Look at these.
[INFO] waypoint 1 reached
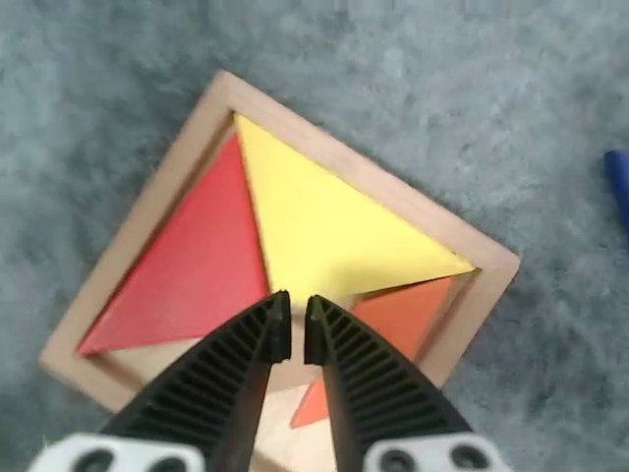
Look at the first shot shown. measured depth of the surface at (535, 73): 15.9 centimeters
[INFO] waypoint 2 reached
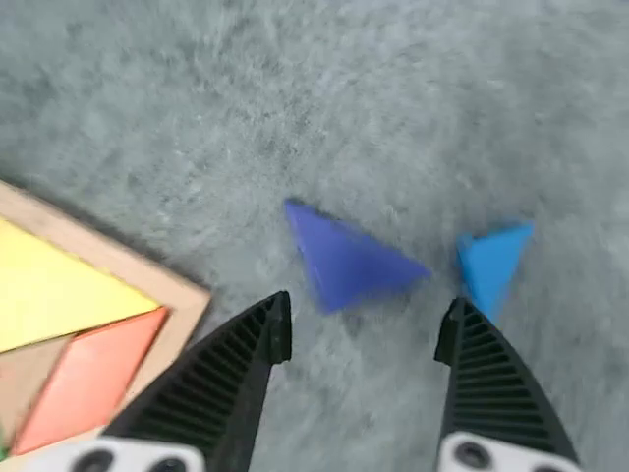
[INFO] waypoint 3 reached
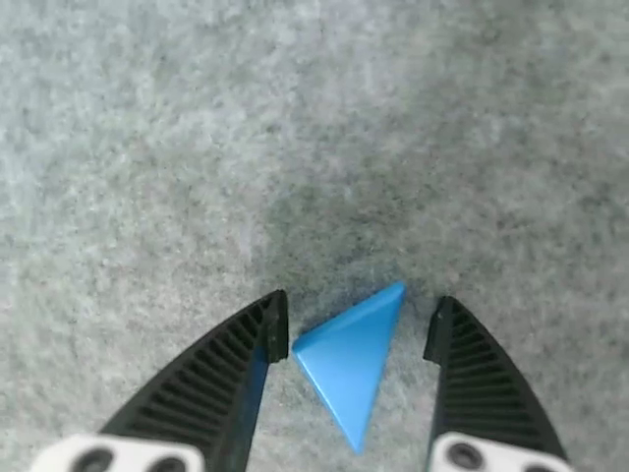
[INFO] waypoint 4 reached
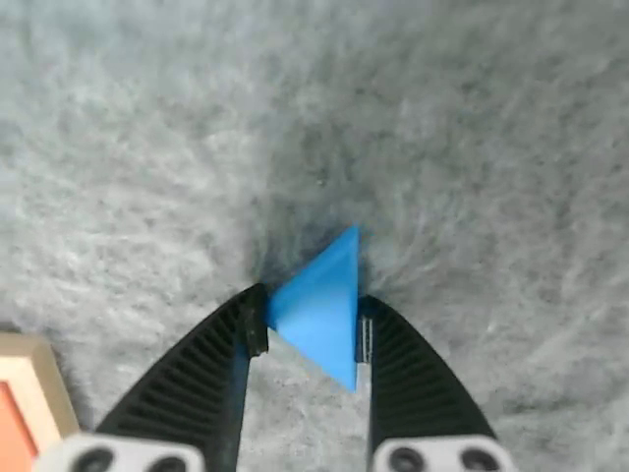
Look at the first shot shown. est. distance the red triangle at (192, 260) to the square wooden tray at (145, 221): 2.1 centimeters
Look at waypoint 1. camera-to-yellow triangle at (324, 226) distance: 15.3 centimeters
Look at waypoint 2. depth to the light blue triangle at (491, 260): 18.6 centimeters
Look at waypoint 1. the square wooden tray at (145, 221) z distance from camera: 15.6 centimeters
